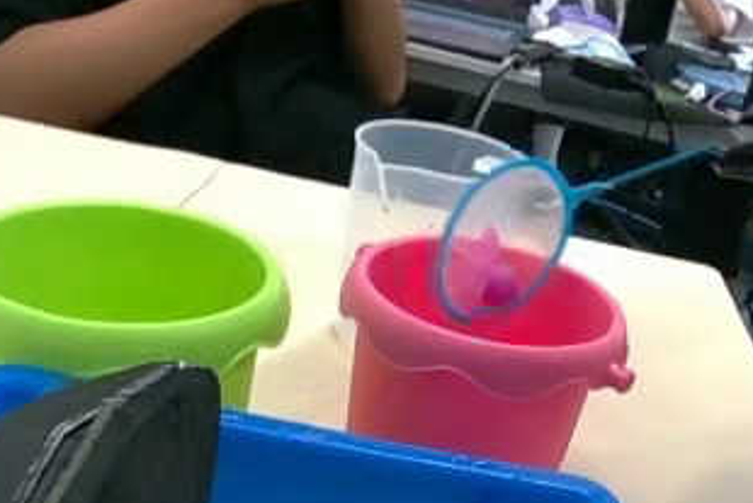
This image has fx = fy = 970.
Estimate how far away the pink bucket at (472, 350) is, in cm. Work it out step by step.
Real size ≈ 10.8 cm
Edges: (361, 329), (633, 382)
Apparent size = √((633 - 361)² + (382 - 329)²) = 277 px
Distance from the camera = focal length · real size / apparent size = 970 · 10.8 / 277 = 37.8 cm
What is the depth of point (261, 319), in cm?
33.7
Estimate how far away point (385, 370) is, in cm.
38.2
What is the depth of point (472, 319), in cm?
44.0
